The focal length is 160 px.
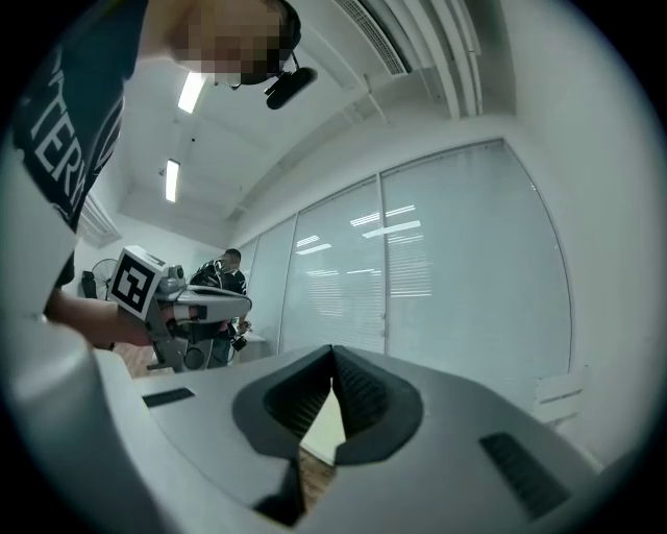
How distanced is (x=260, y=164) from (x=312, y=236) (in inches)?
65.53

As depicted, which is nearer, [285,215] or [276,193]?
[285,215]

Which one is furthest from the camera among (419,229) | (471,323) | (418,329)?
(419,229)

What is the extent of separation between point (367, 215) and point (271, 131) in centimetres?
173.8

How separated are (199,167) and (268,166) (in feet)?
4.18

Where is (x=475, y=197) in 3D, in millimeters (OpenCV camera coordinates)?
(875, -423, 736)

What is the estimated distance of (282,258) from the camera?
1.77m

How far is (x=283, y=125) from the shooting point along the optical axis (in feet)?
4.98

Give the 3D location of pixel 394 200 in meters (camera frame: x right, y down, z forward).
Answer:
(0.454, -0.493, 1.101)

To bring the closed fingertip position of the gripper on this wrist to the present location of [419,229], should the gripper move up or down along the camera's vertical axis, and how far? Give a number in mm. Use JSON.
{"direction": "up", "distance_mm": 286}

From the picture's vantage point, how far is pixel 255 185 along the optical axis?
2.58 meters

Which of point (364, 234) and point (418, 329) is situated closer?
point (418, 329)

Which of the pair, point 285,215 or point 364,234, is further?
point 285,215

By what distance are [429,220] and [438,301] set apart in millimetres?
512

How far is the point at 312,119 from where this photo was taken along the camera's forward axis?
1460 millimetres

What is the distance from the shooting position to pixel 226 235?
341.6 cm

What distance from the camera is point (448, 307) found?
733mm

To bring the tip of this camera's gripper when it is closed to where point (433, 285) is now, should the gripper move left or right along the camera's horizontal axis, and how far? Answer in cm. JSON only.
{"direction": "right", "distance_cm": 57.3}

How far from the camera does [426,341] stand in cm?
75.6

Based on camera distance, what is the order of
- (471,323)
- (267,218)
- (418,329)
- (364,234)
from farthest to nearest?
(267,218) → (364,234) → (418,329) → (471,323)

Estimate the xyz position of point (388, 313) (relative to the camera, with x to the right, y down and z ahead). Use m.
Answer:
(0.336, 0.298, 0.935)

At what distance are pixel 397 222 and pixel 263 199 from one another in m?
2.62

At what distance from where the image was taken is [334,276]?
125.8 centimetres

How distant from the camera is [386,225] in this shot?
109.6 centimetres

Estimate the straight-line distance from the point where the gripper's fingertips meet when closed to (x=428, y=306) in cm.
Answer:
90.0

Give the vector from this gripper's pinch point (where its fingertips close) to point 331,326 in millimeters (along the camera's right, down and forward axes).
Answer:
(-12, 411, 1042)

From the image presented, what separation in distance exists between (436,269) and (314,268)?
0.97m
